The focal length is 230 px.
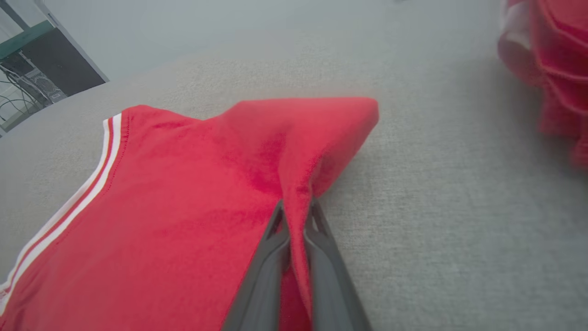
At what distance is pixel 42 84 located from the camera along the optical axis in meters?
1.010

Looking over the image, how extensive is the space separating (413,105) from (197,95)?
0.676 feet

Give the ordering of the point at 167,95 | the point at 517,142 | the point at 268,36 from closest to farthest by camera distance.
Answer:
the point at 517,142 → the point at 167,95 → the point at 268,36

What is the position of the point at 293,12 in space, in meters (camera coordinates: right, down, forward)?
(0.001, -0.446, 0.578)

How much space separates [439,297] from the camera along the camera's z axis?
9.3 centimetres

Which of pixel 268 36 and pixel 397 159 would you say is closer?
pixel 397 159

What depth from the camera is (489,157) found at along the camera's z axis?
119 mm

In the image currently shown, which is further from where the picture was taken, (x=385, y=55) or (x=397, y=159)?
(x=385, y=55)

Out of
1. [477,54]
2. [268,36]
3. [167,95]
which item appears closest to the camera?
[477,54]

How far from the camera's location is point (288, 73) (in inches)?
8.51

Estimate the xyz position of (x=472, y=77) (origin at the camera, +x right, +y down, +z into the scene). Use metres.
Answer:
(0.127, -0.076, 0.156)

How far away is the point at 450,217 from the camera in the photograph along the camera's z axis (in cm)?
10.8

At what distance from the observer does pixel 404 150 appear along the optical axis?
0.133 meters

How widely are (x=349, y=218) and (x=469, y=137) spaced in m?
0.086

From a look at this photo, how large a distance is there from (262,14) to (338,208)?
0.665 meters

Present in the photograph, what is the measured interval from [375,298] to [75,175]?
0.911ft

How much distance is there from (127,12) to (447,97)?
85.3 centimetres

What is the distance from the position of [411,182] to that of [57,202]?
28.5 cm

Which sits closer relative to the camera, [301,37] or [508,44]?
[508,44]

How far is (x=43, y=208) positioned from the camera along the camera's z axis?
195 mm

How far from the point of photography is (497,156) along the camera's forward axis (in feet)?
0.387

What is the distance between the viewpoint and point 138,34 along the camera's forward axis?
66.2cm

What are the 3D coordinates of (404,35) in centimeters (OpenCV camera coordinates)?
(10.7, -14.4, 21.3)
